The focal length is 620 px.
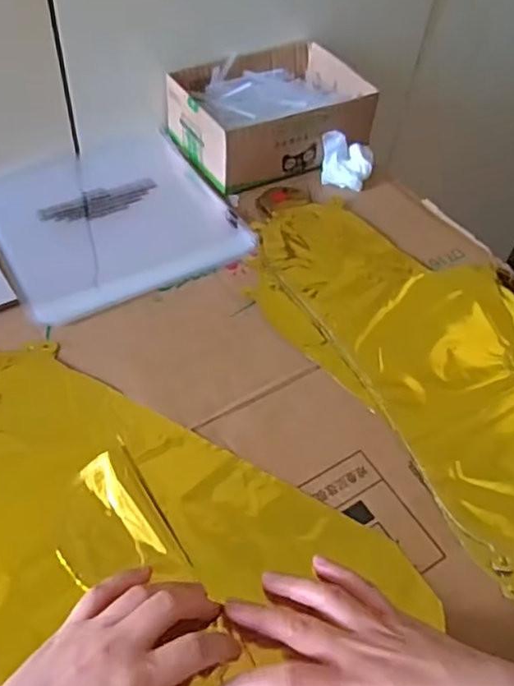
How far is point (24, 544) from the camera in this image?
1.261 feet

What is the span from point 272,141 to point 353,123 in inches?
3.72

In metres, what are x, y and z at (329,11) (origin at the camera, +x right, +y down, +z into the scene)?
(0.081, -0.373, 0.701)

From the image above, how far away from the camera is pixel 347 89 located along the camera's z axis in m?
0.679

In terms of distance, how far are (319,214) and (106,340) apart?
0.246 metres

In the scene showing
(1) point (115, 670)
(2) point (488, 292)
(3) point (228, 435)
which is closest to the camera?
(1) point (115, 670)

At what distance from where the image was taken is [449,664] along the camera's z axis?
0.323 meters

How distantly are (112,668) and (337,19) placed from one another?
27.13 inches

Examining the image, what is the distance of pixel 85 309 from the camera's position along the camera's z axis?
1.707ft

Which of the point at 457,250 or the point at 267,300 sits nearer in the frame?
the point at 267,300

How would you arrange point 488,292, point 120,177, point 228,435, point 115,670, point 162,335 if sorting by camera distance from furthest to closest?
point 120,177 > point 488,292 > point 162,335 > point 228,435 > point 115,670

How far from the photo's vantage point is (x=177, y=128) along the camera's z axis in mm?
660

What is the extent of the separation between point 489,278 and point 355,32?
0.363m

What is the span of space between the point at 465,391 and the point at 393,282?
0.382ft

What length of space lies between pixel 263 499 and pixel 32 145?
0.454m

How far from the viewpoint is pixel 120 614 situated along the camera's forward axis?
1.098 feet

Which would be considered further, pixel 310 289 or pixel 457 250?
pixel 457 250

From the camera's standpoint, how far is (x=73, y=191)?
620 millimetres

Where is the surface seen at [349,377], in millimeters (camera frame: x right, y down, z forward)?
(72, 27, 486)

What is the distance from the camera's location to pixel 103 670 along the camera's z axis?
1.008ft

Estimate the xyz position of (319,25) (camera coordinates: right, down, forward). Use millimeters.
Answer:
(71, -361, 708)

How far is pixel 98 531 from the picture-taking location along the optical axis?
391mm

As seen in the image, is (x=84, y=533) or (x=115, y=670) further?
(x=84, y=533)
